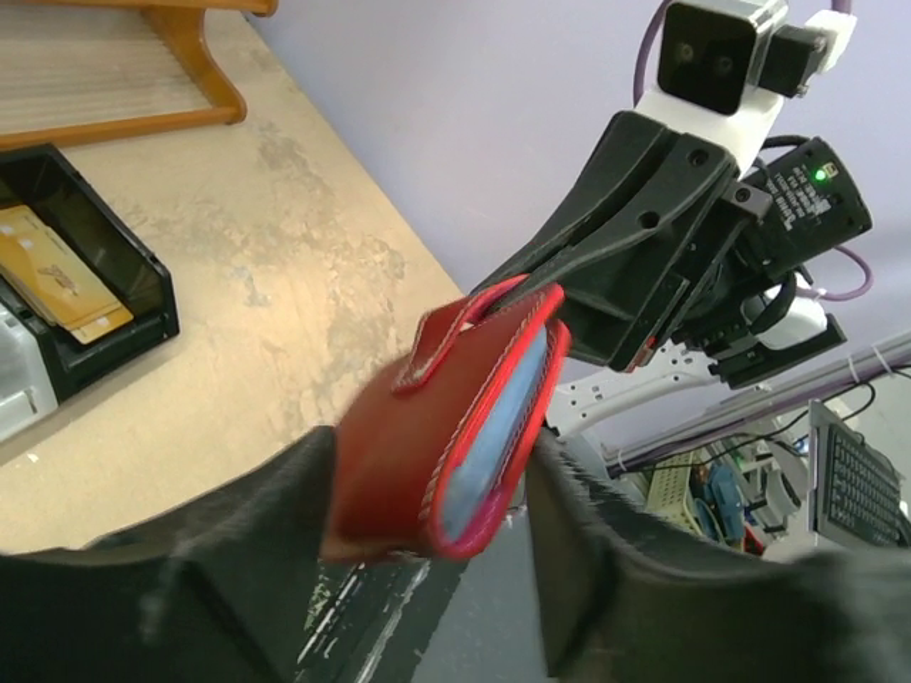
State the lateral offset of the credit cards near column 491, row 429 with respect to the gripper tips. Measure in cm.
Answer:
1.5 cm right.
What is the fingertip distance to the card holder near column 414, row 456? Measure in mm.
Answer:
19 mm.
